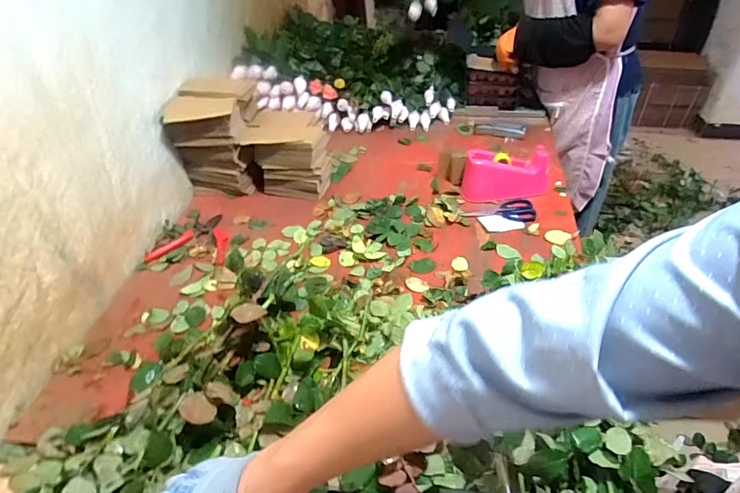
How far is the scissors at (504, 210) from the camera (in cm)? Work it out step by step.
Opposite edges: (460, 206), (536, 213)
True size parallel to the image plane ≈ 18.2 cm
Apparent size = sqrt((536 - 460)^2 + (213 - 206)^2) = 76 px
Focal length ≈ 430 px
Depth = focal length * true size / apparent size = 430 * 18.2 / 76 = 103.0 cm
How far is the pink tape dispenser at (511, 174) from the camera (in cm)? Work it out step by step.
Opposite edges: (462, 178), (549, 172)
True size parallel to the image plane ≈ 20.9 cm
Apparent size = sqrt((549 - 462)^2 + (178 - 172)^2) = 87 px
Depth = focal length * true size / apparent size = 430 * 20.9 / 87 = 103.3 cm
